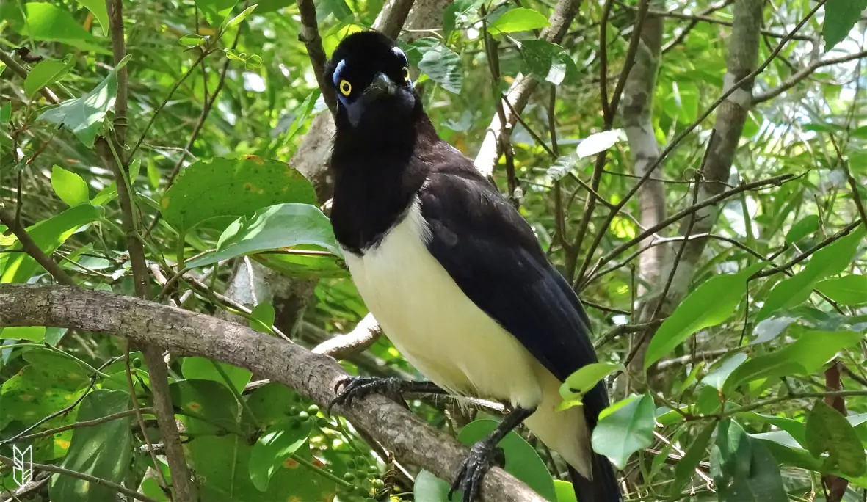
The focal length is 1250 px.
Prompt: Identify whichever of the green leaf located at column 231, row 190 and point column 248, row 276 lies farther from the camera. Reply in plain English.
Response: Point column 248, row 276 is farther.

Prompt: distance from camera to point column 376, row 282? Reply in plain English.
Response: About 685 millimeters.

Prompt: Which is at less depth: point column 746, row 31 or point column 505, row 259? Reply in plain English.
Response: That would be point column 505, row 259.

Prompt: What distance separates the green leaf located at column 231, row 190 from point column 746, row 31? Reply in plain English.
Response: Looks like 402 millimeters.

